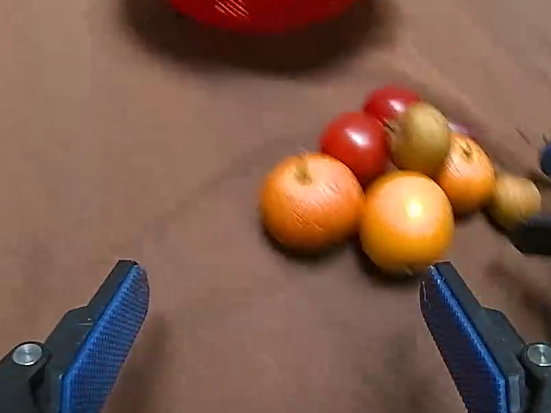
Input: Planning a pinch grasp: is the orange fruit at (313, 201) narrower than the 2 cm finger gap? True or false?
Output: False.
